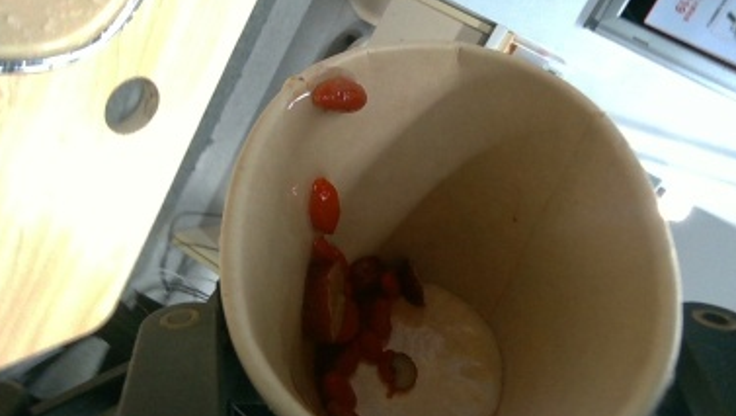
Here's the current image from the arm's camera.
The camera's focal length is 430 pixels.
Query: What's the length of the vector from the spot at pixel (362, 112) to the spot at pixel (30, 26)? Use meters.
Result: 0.11 meters
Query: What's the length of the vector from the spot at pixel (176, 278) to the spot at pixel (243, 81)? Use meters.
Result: 0.85 meters
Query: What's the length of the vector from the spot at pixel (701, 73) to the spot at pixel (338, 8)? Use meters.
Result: 1.32 meters
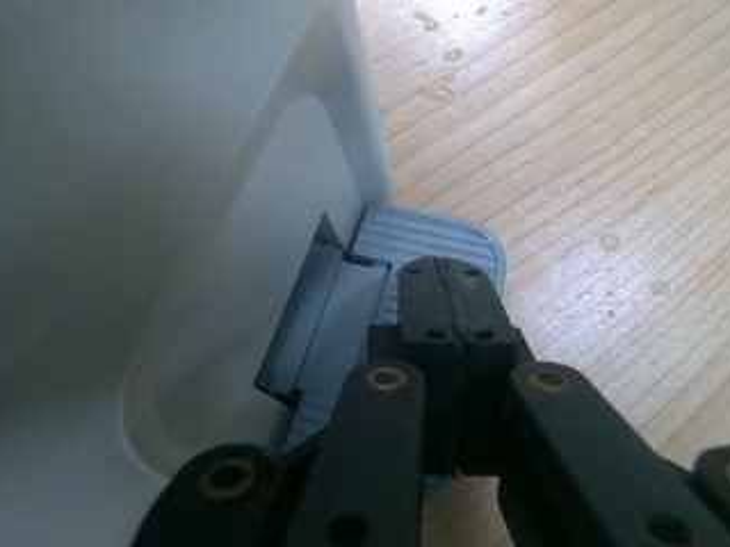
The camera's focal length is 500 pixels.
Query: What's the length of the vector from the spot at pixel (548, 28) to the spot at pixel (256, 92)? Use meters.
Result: 0.14 meters
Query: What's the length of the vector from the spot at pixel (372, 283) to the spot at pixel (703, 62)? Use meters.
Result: 0.13 meters
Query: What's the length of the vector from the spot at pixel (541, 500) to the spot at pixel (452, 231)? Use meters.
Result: 0.07 meters
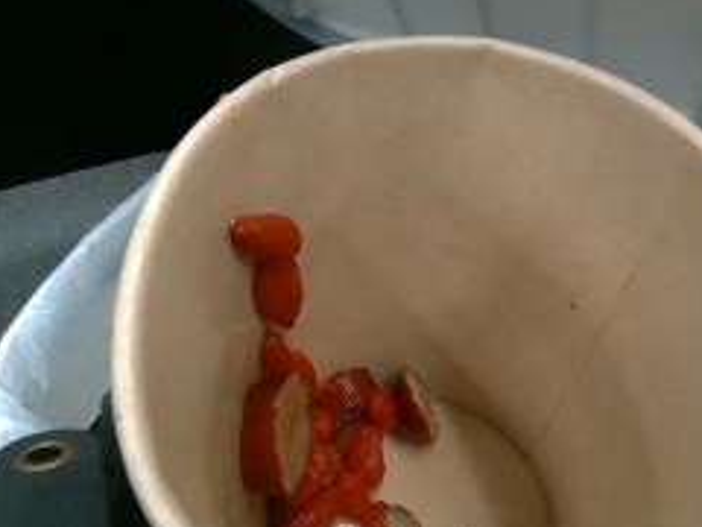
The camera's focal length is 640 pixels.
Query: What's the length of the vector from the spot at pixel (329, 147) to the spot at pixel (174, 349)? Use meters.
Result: 0.04 meters
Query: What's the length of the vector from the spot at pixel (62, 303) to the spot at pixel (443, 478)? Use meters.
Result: 0.13 meters
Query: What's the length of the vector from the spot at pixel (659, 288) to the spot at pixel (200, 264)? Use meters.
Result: 0.07 meters
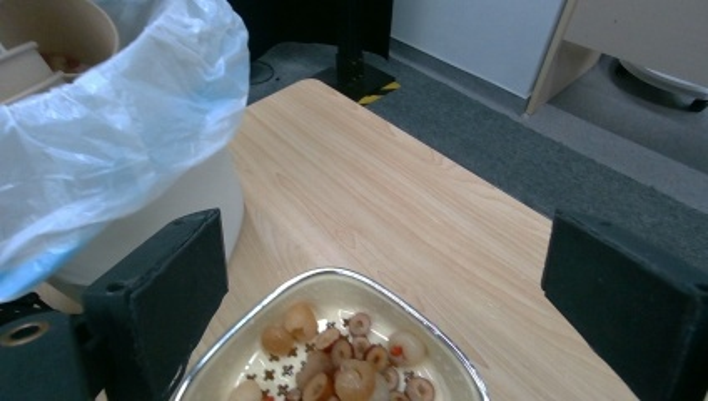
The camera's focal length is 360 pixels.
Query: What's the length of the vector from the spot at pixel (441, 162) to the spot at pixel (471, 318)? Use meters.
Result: 0.21 meters
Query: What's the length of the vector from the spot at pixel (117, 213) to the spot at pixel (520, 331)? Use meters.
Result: 0.33 meters
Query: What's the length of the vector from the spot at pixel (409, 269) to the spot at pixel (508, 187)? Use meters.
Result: 1.00 meters
